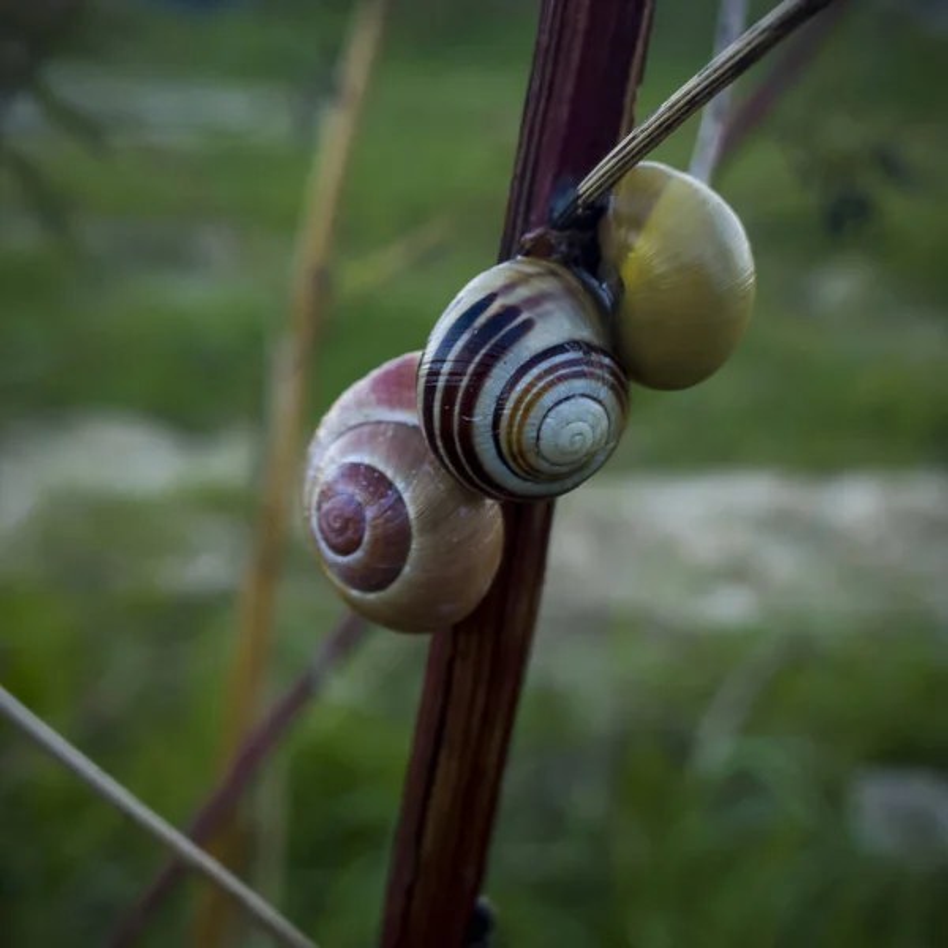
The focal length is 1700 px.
Estimate the physical length of the cream snail shell at (395,511) from the picture. [centimetres]
=> That's around 2.0 centimeters.
What is the depth value of the cream snail shell at (395,511) in centimetres?
=> Looks like 13.2 centimeters.
